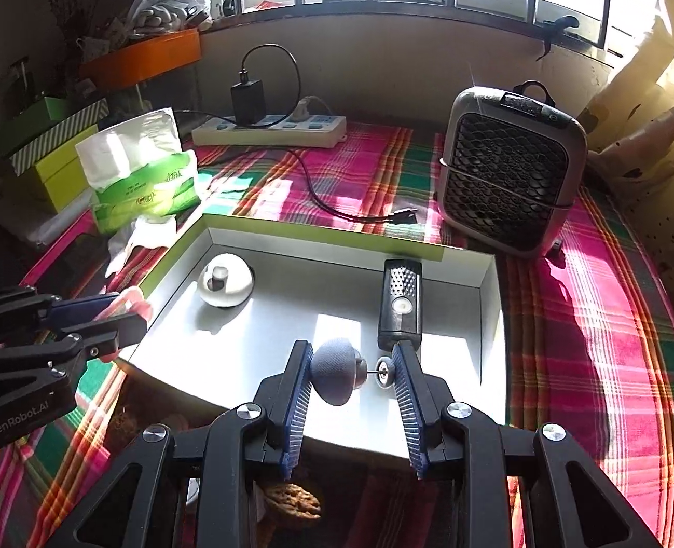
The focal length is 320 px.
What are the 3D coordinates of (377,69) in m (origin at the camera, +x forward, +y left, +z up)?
(0.477, -0.068, 0.360)

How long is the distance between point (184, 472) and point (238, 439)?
0.061ft

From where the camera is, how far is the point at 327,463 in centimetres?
15.2

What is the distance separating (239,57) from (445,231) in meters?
0.561

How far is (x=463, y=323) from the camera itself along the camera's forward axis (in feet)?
0.688

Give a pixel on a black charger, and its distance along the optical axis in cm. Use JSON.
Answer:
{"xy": [247, 100], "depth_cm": 42.9}

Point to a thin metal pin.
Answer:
(372, 372)

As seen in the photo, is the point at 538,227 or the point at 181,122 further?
the point at 181,122

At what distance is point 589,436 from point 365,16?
0.629 metres

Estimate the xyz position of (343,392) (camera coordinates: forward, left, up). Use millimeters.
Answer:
(106, -2, -41)

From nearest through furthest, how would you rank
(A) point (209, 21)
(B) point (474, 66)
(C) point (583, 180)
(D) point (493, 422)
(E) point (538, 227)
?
(D) point (493, 422)
(E) point (538, 227)
(C) point (583, 180)
(B) point (474, 66)
(A) point (209, 21)

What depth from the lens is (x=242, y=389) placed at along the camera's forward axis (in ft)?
0.602

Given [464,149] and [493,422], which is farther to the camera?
[464,149]

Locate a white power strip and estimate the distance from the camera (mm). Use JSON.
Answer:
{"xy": [270, 133], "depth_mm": 431}

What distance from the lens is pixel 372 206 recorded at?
1.032 feet

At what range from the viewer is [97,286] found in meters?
0.255

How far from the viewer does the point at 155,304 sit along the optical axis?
0.722ft

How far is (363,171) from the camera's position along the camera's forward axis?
1.219 feet

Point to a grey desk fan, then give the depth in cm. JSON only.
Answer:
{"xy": [510, 176], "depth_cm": 21.2}

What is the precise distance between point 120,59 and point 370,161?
0.504 meters

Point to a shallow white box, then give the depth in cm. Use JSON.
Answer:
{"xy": [269, 337], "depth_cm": 21.1}

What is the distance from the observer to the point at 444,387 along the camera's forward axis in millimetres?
89
